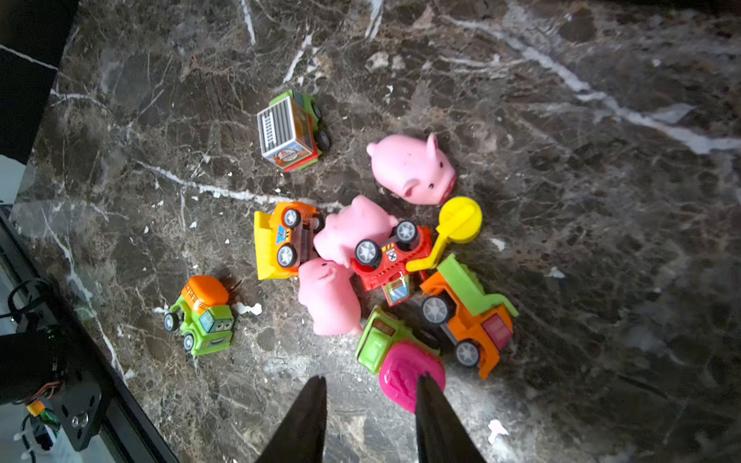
If y counts upward from the bottom of the image, does max(y of the mixer truck near 204,316, y of the box truck near 291,130) equal the y of the mixer truck near 204,316?

no

To bring the mixer truck near 204,316 toward the pink-capped green vehicle near 395,362, should the gripper drag it leftward in the image?

no

If a plate must go to the left of both the mixer truck near 204,316 and the pink-capped green vehicle near 395,362 in the image, which one must it go beside, the mixer truck near 204,316 or the pink-capped green vehicle near 395,362?

the mixer truck

In a camera coordinate system whose z axis points into the scene, would the pink-capped green vehicle near 395,362 sit at a lower z than the mixer truck near 204,316?

yes

If the image is covered over from the bottom upward, is the mixer truck near 204,316 hidden before the box truck near 291,130?

yes

